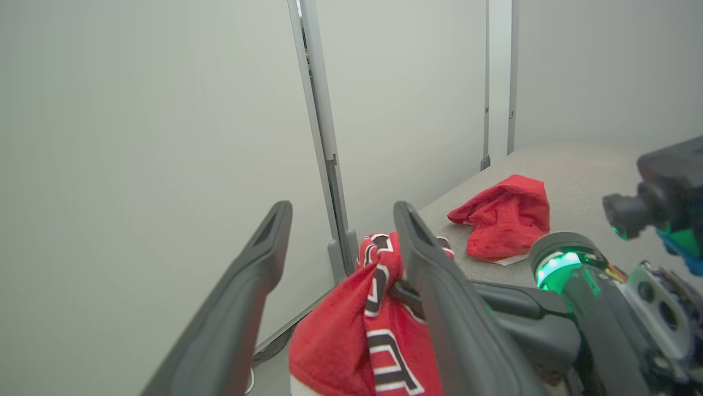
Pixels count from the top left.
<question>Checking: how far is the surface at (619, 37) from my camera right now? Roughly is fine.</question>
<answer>around 0.85m</answer>
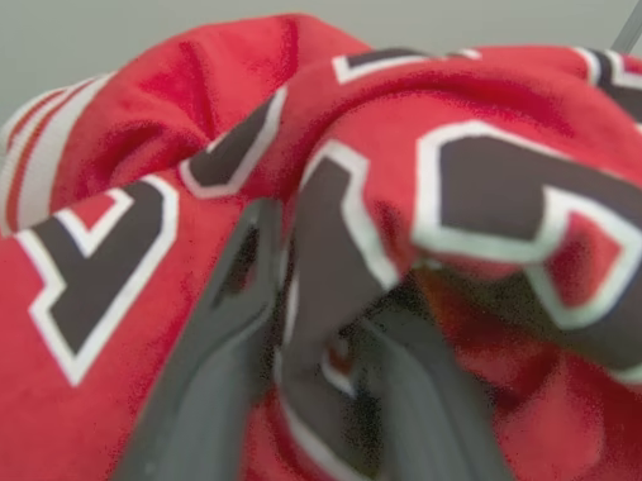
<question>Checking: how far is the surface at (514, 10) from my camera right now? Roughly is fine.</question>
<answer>around 0.87m</answer>
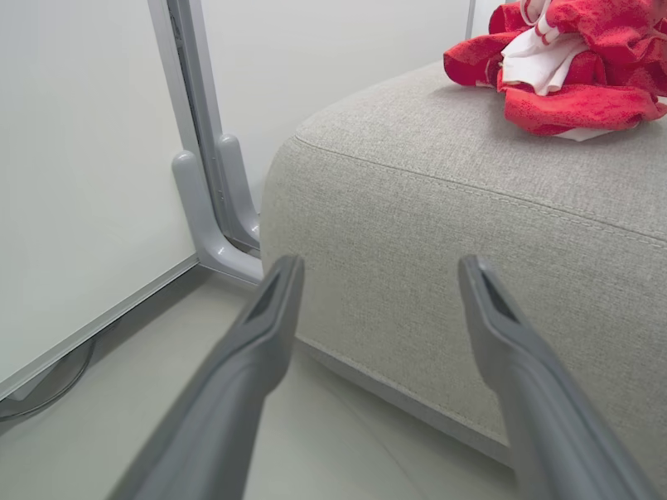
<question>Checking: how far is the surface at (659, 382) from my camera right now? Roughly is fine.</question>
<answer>around 0.22m</answer>
